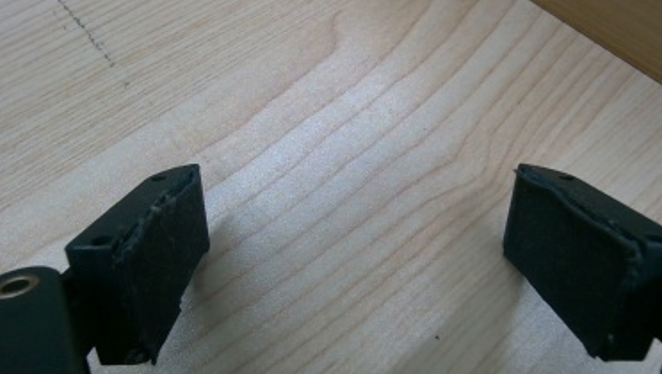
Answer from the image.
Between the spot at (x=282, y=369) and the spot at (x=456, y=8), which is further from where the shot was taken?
the spot at (x=456, y=8)
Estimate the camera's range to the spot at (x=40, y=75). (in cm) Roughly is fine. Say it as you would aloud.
twelve centimetres
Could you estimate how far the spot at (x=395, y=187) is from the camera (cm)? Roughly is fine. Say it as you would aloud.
eleven centimetres
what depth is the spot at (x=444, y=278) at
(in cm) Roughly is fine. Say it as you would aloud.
ten centimetres
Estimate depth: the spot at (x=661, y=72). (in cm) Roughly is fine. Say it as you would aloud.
twelve centimetres
